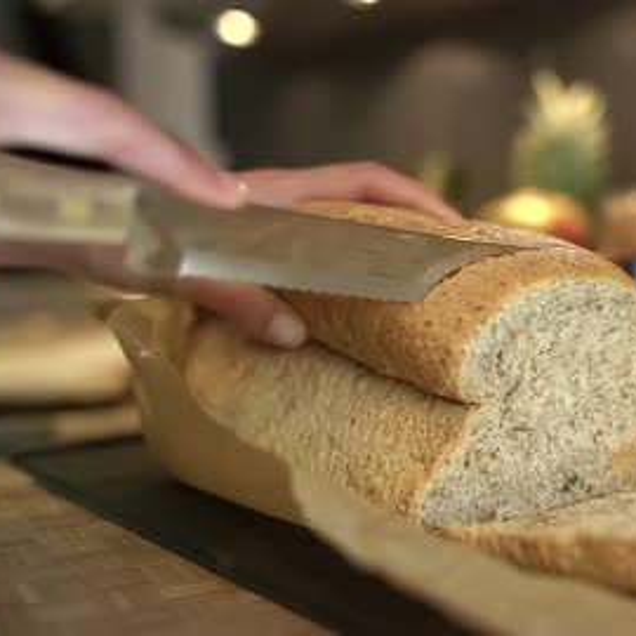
[request] Tell me whether the spot at pixel <20, 385> is closer to the camera than the pineapple at <557, 163>.
A) No B) Yes
[reply] B) Yes
[request] What depth does the camera see the spot at pixel <552, 293> at?
A) 87.6 cm B) 141.5 cm
[reply] A) 87.6 cm
[request] What's the range from the camera to the spot at pixel <392, 399>?
A) 140.1 cm B) 91.6 cm
[reply] B) 91.6 cm
